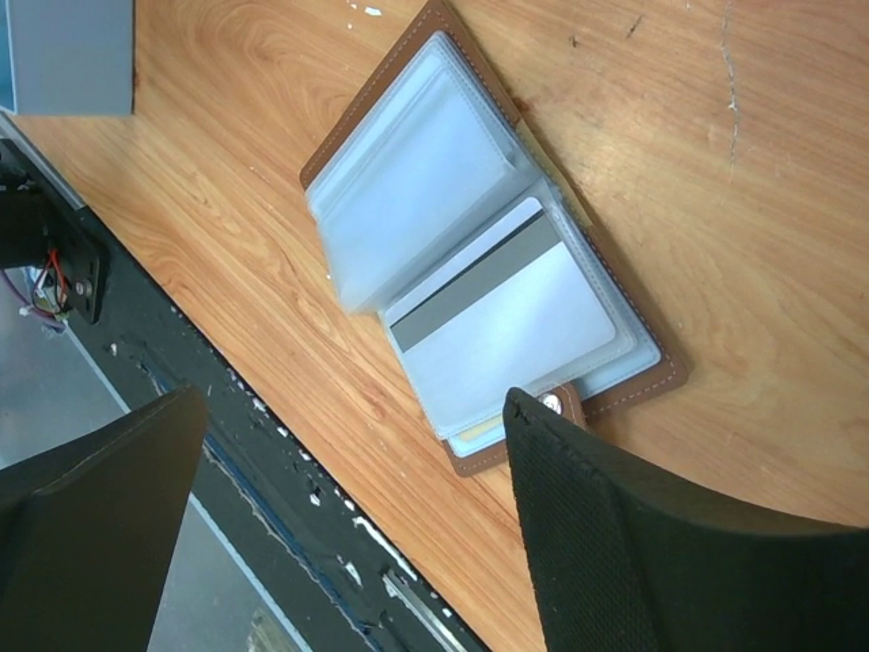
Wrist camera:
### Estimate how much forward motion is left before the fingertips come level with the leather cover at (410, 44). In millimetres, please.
143 millimetres in the pointing direction.

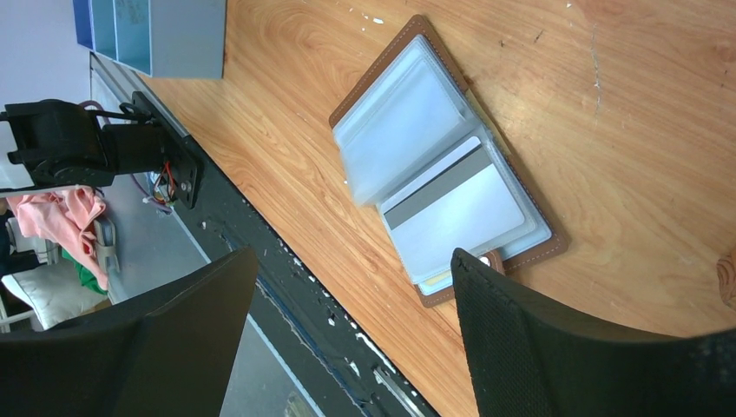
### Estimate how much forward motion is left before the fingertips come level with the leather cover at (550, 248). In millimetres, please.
28 millimetres in the pointing direction.

